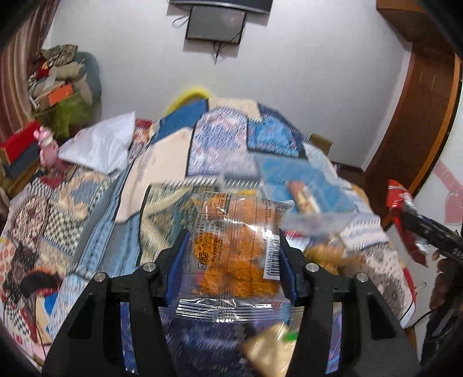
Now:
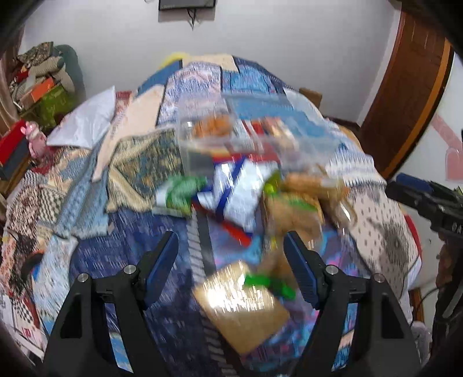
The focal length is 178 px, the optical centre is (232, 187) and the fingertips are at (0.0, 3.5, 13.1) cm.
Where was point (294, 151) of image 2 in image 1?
[317, 220]
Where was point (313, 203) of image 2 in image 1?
[333, 271]
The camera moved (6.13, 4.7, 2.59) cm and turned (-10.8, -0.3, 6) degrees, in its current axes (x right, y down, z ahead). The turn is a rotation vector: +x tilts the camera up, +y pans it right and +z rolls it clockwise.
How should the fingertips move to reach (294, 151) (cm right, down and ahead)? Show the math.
Match in image 1: (317, 220)
Lens distortion: too large to triangulate
Depth by eye ≈ 25.2 cm
Right of the camera ≈ 9.3 cm
Down from the camera ≈ -5.4 cm
From the fingertips = (right, down, depth) − fingertips = (9.3, -5.4, 25.2) − (0.0, 3.5, 13.1) = (9.3, -8.9, 12.1) cm
If I closed now, would that point be between the fingertips? no
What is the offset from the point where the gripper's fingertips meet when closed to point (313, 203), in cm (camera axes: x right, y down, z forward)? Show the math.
Match in image 1: (333, 271)
Lens distortion: too large to triangulate
Depth by eye ≈ 20.6 cm
Right of the camera ≈ 10.1 cm
Down from the camera ≈ 2.0 cm
From the fingertips = (right, down, depth) − fingertips = (10.1, 2.0, 20.6) − (0.0, 3.5, 13.1) = (10.1, -1.5, 7.5) cm
If I closed now, would that point be between the fingertips? no
